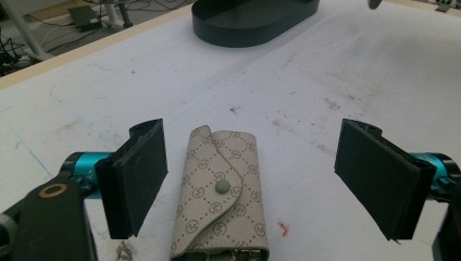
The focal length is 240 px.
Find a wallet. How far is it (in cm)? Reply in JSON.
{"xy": [220, 225], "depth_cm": 15.1}
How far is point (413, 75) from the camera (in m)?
0.32
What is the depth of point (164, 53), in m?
0.36
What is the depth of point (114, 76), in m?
0.31
